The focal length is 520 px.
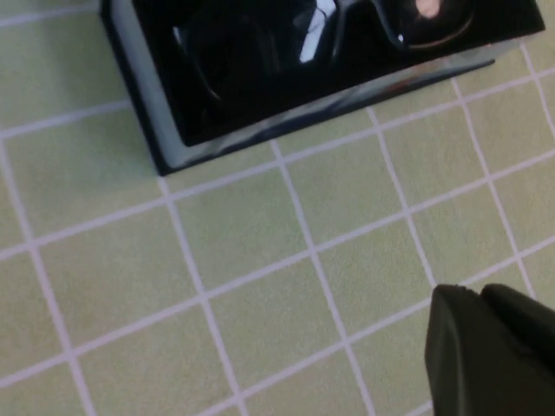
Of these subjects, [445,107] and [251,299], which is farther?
[445,107]

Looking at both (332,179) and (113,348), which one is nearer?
(113,348)

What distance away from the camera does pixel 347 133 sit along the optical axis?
0.807ft

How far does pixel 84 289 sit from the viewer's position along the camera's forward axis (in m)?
0.201

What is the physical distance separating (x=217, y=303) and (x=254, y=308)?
0.016 meters

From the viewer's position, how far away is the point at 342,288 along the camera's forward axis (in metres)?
0.233

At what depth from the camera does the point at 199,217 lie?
0.712 feet

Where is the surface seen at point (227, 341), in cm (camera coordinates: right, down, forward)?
(-1.9, 5.2, 21.4)

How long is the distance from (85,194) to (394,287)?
140mm

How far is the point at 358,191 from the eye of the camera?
0.242 m

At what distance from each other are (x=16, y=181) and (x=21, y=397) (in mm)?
79

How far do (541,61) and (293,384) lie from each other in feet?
0.718

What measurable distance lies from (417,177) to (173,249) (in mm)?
122

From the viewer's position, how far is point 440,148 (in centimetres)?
25.9

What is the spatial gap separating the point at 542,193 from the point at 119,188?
0.696 feet

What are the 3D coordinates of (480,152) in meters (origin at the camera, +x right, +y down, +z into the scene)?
(0.104, -0.031, 0.266)

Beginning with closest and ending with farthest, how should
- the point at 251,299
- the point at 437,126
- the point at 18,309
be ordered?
1. the point at 18,309
2. the point at 251,299
3. the point at 437,126

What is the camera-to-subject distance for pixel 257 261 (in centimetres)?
22.2

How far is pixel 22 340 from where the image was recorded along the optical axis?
0.192 m

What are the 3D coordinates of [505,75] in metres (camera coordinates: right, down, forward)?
(0.122, -0.074, 0.279)

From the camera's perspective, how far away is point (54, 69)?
207 mm

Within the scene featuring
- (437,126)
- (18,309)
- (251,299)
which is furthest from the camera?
(437,126)
